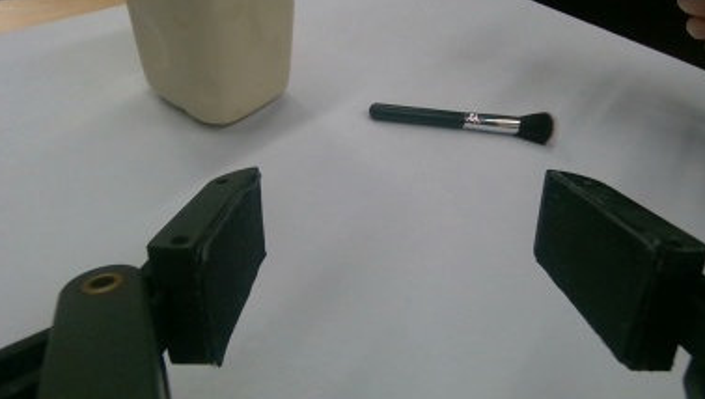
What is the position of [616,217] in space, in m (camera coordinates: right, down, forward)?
(0.052, 0.003, 0.078)

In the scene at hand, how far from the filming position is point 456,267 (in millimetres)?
229

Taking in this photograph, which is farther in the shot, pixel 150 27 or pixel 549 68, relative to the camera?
pixel 549 68

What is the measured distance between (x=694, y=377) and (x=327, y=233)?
0.582ft

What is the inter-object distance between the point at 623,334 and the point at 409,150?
22.3cm

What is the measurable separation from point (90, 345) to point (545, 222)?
0.097 m

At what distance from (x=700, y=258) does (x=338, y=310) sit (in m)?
0.154

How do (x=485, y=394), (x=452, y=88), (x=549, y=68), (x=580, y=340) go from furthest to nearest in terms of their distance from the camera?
(x=549, y=68)
(x=452, y=88)
(x=580, y=340)
(x=485, y=394)

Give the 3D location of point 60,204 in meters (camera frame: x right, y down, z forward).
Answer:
(-0.155, 0.002, 0.215)

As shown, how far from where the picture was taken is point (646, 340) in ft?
0.243

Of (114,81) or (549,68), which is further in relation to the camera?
(549,68)

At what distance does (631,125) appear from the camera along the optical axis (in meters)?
0.359

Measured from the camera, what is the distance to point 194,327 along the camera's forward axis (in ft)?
0.246

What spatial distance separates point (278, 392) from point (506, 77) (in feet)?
1.120

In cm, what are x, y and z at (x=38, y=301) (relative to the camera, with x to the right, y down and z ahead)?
(-13.9, 4.5, 18.0)

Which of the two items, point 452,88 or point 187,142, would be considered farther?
point 452,88

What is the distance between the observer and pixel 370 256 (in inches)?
8.84

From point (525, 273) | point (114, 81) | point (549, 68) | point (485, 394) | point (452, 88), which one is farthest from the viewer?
point (549, 68)

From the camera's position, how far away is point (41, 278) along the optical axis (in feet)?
0.613

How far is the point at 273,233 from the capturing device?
22.4cm

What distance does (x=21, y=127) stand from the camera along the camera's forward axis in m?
0.247

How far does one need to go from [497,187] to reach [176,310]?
0.245 meters

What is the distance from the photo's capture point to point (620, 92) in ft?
1.308
